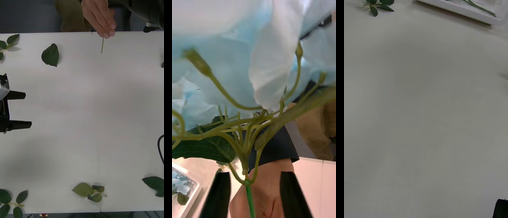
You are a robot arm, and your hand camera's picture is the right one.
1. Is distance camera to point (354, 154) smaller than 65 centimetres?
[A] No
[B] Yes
B
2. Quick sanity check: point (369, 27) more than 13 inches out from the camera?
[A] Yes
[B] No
A
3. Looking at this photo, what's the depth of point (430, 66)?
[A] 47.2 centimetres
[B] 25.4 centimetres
A
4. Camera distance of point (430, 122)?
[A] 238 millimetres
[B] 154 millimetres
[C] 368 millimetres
C
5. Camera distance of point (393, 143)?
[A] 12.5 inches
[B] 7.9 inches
A
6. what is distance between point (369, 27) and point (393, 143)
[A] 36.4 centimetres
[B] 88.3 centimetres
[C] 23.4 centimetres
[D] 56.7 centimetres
A
